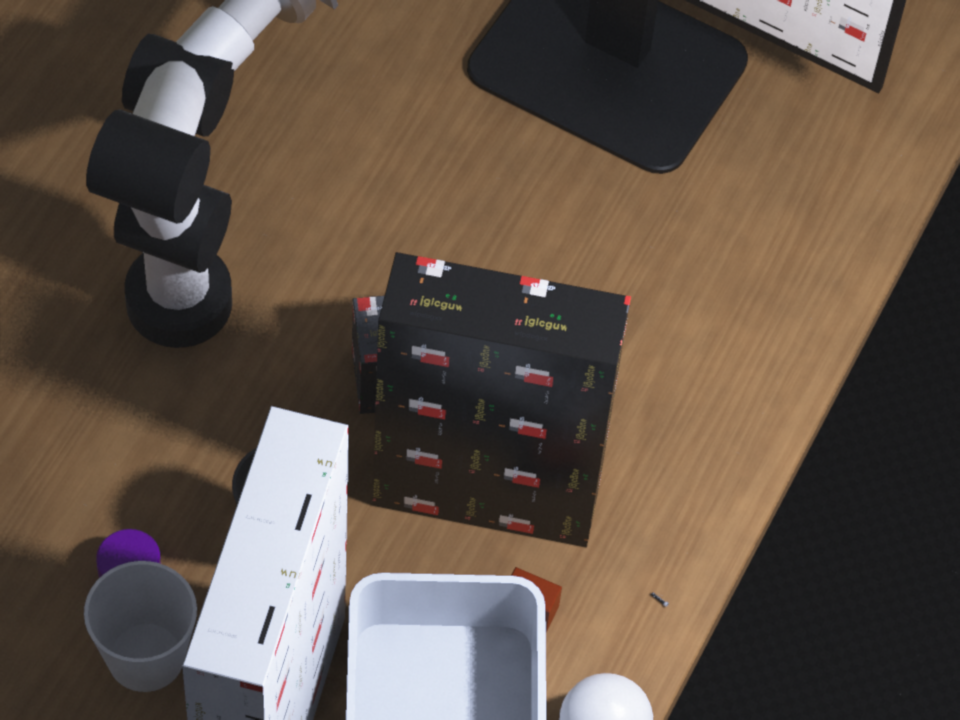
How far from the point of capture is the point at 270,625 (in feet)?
6.84

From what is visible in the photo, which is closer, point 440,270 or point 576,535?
point 440,270

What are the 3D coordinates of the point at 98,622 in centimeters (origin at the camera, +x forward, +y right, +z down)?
(237.3, -30.1, 20.7)

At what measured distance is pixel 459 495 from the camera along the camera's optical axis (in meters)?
2.45

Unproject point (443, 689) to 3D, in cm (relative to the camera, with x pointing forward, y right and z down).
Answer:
(241.0, -2.9, 26.4)

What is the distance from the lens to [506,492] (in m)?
2.43

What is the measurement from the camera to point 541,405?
230.3 centimetres

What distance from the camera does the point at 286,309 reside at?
2.59 m

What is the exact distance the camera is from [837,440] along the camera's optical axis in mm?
3610

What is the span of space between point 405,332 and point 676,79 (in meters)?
0.58

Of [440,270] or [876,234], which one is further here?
[876,234]

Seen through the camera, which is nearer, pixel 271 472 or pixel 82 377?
pixel 271 472

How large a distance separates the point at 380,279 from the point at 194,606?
15.58 inches

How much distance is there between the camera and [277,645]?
208.3 cm

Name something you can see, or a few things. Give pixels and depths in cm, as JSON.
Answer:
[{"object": "cup", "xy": [141, 623], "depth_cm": 242.6}]

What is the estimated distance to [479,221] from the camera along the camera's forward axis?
2.65 metres

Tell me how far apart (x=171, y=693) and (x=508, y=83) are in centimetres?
66.2

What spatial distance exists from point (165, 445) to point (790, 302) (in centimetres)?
55.7
